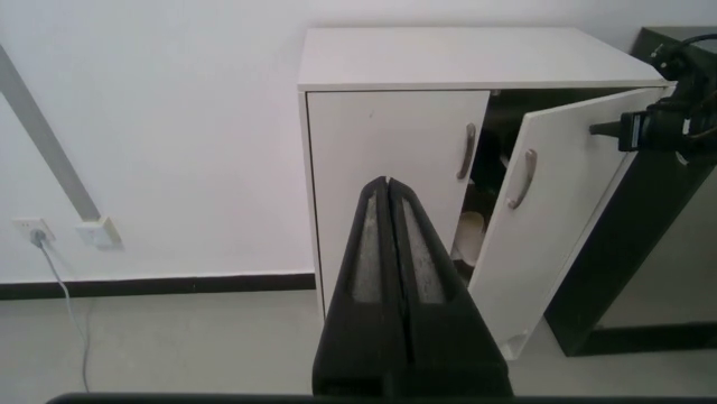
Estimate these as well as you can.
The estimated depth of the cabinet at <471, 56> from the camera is 581 mm.
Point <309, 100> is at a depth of 498 mm.
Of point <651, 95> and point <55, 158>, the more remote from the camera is point <55, 158>.
